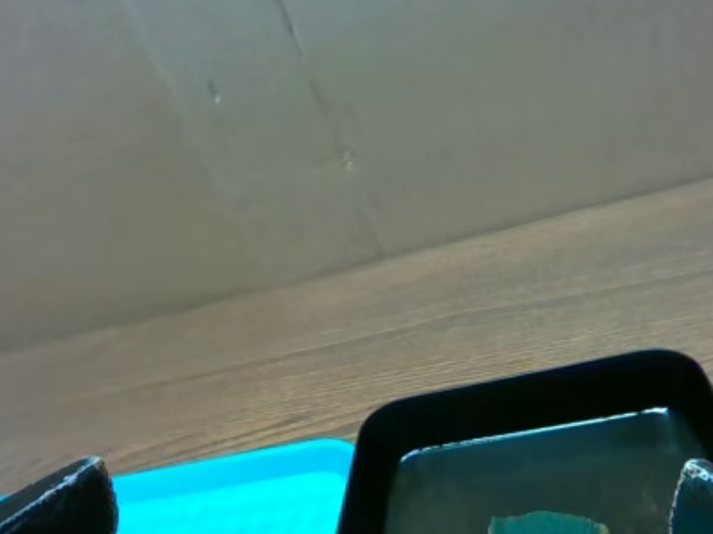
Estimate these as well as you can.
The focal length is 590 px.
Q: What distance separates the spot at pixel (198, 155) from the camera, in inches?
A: 25.1 in
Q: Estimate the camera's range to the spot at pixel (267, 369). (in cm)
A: 53.2 cm
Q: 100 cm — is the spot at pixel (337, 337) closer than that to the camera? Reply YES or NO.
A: YES
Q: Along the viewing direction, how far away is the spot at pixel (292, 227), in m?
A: 0.659 m
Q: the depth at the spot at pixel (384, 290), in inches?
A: 23.1 in
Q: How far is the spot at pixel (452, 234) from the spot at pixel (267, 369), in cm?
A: 24.4 cm
